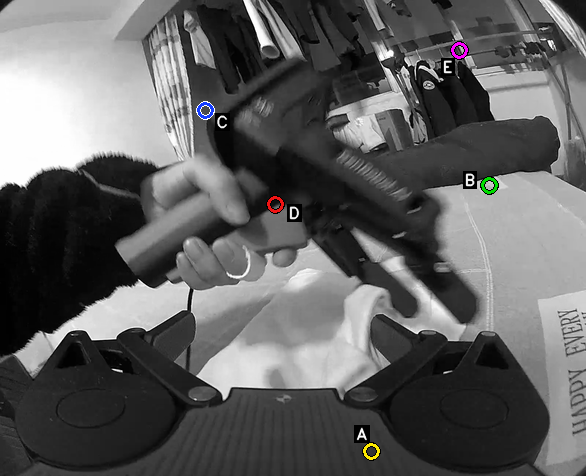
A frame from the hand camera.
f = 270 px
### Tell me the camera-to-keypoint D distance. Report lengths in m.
0.187 m

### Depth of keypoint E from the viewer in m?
1.559 m

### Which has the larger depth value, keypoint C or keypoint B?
keypoint C

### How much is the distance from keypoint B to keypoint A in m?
0.723 m

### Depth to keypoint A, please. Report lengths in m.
0.042 m

